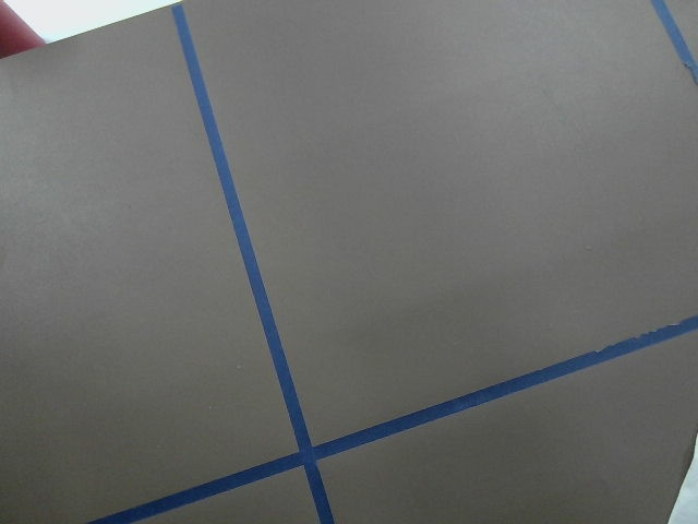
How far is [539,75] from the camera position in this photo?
0.427 m

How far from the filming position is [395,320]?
1.295 ft

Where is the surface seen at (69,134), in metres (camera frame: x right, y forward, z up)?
(-0.237, 0.429, 0.110)

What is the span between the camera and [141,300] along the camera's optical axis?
40.2 centimetres

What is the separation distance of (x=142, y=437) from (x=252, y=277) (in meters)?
0.145

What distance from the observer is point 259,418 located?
1.260ft

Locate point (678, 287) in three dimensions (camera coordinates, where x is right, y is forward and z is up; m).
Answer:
(0.256, 0.393, -0.018)

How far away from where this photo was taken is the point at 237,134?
425mm

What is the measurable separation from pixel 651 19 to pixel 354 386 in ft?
1.314

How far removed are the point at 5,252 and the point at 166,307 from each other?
0.142 m

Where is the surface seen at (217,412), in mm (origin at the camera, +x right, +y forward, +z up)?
(-100, 386, -112)

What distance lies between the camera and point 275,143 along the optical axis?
1.387 ft

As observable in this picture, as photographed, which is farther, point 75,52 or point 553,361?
point 75,52

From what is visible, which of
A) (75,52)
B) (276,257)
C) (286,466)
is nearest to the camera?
(286,466)

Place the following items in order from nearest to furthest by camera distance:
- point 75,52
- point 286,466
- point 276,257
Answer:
point 286,466 < point 276,257 < point 75,52

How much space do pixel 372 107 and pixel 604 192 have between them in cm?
20.1

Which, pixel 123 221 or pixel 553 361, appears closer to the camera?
pixel 553 361

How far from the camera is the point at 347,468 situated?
37.6 cm

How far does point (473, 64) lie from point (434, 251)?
166mm

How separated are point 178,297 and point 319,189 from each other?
14.2 cm

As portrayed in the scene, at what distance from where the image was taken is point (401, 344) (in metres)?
0.391

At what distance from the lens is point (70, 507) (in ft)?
1.234
